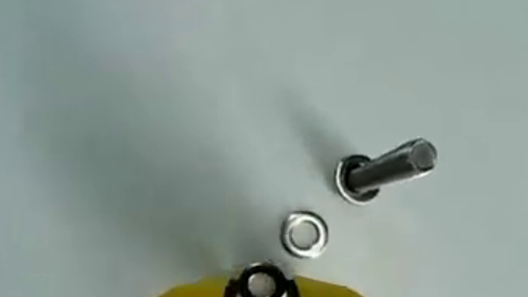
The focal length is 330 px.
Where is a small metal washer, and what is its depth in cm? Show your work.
Pixel: (300, 219)
Opposite edges: (281, 235), (327, 235)
Apparent size = 327 − 281 = 46 px
Physical size ≈ 1.8 cm
Depth = focal length × physical size / apparent size = 330 × 1.8 / 46 = 12.9 cm
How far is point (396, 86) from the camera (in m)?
0.14
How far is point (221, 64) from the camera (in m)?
0.14
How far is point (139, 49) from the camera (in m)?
0.15
